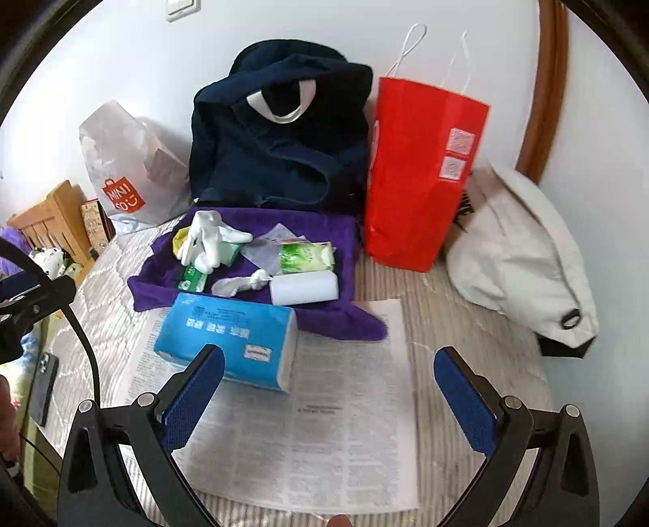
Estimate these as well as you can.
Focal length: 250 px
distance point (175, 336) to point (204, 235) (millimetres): 175
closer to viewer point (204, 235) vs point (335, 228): point (204, 235)
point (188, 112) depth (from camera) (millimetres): 424
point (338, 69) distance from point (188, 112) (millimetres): 382
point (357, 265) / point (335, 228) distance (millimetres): 78
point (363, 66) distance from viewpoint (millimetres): 297
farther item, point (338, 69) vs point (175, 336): point (338, 69)
